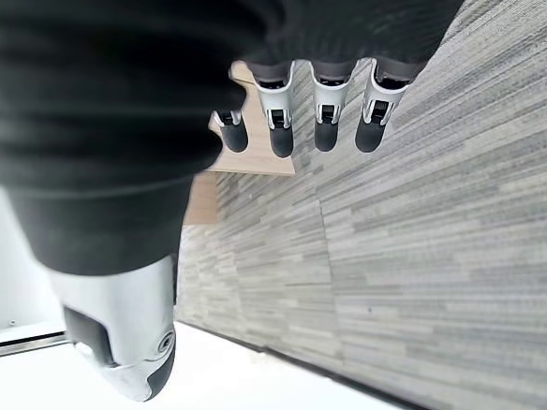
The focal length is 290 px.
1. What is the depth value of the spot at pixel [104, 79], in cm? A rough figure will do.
5 centimeters
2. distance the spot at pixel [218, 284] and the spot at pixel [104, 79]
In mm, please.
2100 millimeters
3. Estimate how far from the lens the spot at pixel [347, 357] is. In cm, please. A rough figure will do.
97 centimeters
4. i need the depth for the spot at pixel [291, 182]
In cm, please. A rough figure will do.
124 centimeters
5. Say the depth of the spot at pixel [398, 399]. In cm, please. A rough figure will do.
81 centimeters
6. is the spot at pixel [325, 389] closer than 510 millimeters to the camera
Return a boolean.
false
